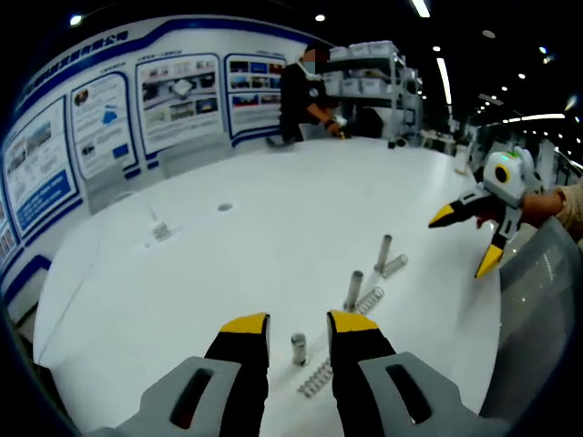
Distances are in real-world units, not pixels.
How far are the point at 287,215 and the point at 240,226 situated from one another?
10.0 centimetres

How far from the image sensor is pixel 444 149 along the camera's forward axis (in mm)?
3676

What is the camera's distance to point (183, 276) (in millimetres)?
260

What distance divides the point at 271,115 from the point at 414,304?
8.562 ft

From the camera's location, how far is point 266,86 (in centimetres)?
201.7

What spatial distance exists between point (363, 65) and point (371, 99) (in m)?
0.550

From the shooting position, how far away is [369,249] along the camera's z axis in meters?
0.294

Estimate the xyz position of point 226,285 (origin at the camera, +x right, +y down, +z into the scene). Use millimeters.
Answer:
(-93, 86, 247)

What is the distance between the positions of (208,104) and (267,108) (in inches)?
31.87

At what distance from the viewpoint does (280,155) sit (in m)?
0.935

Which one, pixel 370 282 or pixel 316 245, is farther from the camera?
pixel 316 245

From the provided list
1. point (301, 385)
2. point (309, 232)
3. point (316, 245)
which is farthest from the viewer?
point (309, 232)

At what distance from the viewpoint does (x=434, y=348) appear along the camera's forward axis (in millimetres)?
137

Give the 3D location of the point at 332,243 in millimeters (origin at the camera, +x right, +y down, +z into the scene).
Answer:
(64, 34, 315)

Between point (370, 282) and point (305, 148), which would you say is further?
point (305, 148)

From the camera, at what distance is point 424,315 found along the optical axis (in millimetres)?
178

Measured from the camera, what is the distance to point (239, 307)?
216 mm
